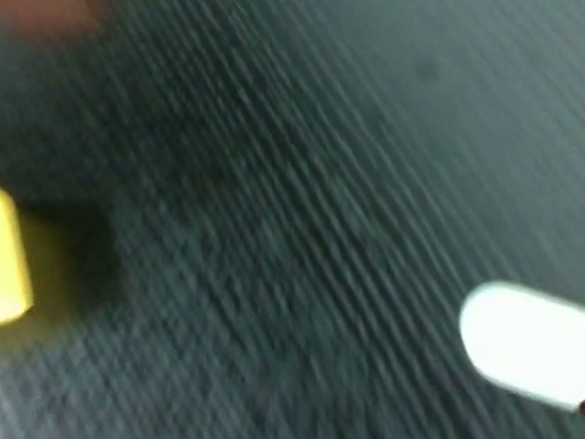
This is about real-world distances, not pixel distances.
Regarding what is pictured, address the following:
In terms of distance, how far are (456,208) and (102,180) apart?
104 mm

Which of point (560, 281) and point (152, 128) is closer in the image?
point (560, 281)

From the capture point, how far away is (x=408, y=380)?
0.748 feet

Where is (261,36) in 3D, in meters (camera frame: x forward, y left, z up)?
(0.268, 0.010, 0.057)

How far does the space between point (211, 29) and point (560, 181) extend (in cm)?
11.5

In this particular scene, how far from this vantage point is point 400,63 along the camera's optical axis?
0.857 feet

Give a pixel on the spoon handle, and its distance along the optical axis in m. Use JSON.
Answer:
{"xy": [578, 347], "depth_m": 0.224}

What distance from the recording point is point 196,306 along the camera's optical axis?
0.24 m

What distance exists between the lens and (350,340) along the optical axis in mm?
233

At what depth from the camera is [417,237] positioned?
0.793ft

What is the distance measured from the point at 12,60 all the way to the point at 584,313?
0.19 metres

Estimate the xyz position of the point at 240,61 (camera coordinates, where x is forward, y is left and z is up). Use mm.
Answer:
(266, 16, 49)

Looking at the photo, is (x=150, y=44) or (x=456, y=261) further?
(x=150, y=44)

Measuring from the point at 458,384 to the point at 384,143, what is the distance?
0.239ft

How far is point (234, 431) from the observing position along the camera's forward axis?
22.7 cm

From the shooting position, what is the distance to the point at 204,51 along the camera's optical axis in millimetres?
268

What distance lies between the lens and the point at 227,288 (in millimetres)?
241
